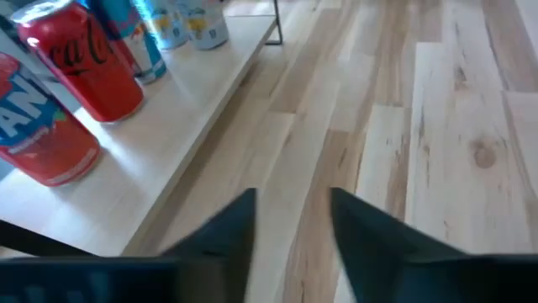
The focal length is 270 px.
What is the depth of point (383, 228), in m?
0.071
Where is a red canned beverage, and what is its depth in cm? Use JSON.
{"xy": [49, 146], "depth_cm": 23.3}
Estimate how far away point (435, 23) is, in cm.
42.1
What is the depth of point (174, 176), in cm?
25.8
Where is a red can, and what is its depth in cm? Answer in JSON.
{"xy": [60, 30], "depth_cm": 23.8}
